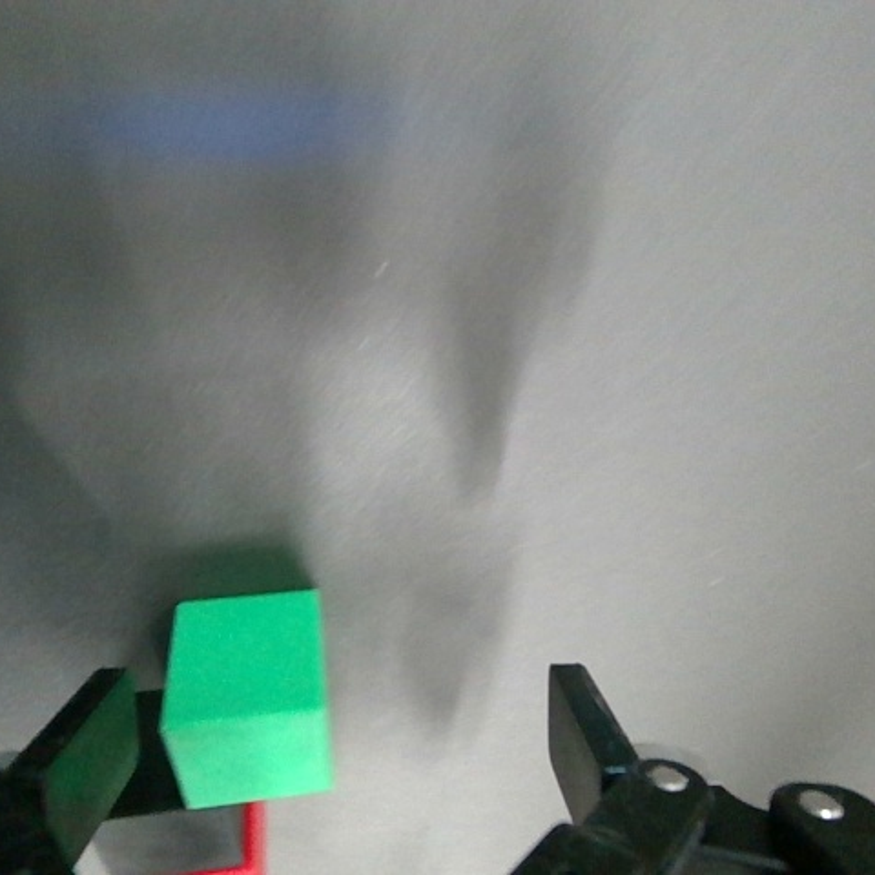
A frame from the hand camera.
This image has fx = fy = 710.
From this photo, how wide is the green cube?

1.3 in.

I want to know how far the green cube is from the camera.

5.6 in.

